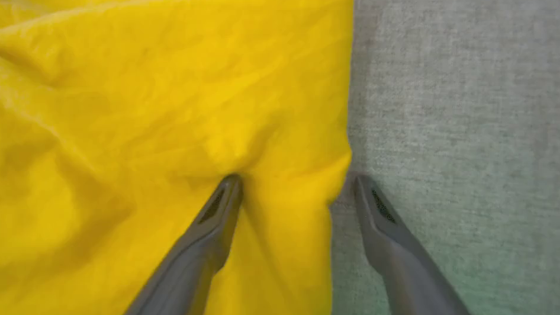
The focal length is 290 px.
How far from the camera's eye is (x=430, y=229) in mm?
91

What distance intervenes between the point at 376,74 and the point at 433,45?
0.81 inches

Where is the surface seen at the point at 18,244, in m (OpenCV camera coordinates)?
(-0.092, 0.031, 0.107)

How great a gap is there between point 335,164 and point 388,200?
2.2 cm

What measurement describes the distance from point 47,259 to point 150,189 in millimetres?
43

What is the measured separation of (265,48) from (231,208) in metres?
0.050

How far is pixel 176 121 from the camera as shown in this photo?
0.100 meters

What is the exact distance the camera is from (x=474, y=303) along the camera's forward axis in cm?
8.7

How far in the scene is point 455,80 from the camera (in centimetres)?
9.0

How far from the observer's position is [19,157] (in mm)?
104

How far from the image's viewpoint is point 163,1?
9.6 centimetres

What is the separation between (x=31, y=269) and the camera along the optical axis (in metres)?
0.107

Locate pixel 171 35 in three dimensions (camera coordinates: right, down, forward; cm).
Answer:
(-3.6, -4.0, 9.6)

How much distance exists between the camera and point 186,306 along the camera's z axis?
0.065 metres

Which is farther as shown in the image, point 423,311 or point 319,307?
point 319,307

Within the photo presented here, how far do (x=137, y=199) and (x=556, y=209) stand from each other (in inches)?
5.29

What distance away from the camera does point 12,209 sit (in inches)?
4.16

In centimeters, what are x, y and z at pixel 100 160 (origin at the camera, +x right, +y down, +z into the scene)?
(-6.0, 0.1, 10.1)

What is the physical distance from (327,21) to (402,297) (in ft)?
0.253

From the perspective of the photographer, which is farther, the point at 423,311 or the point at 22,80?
the point at 22,80

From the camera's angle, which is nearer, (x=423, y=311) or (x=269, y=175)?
(x=423, y=311)
